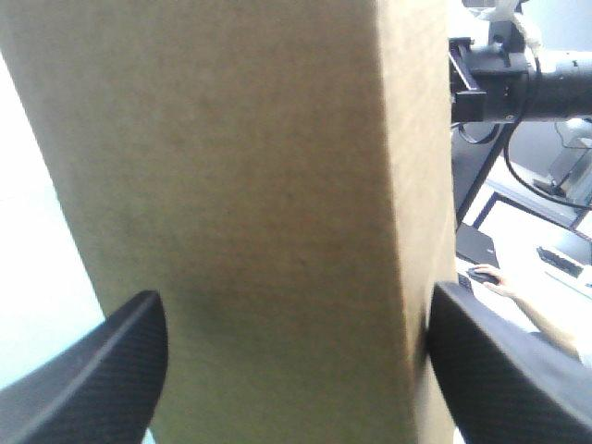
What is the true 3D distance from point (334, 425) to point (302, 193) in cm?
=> about 6.4 centimeters
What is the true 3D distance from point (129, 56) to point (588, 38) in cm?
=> about 173.8 centimeters
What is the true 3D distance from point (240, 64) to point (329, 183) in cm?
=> about 2.9 centimeters
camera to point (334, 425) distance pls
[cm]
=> about 11.8 centimeters
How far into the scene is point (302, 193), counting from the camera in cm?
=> about 9.5 centimeters
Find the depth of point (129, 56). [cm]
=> about 10.0 centimeters
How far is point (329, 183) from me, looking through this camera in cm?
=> about 9.1 centimeters
